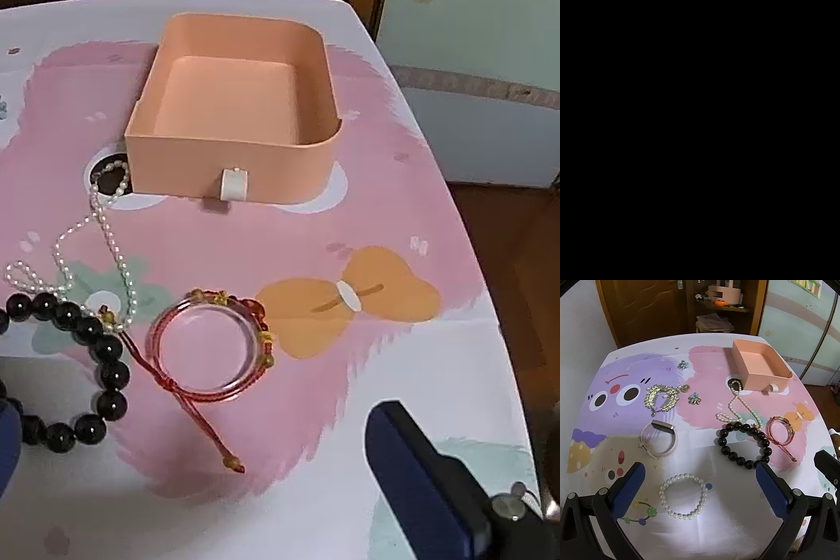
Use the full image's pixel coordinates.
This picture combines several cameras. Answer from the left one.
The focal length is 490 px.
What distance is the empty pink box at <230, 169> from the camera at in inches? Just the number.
11.2
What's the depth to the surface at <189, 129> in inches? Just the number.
13.3
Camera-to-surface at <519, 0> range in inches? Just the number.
32.6
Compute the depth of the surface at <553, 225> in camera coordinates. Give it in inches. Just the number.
52.5
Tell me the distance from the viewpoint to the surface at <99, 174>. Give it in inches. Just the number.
12.0
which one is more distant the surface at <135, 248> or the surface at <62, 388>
surface at <135, 248>
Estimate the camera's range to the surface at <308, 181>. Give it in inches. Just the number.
11.7
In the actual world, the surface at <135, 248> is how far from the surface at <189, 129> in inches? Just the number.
4.4
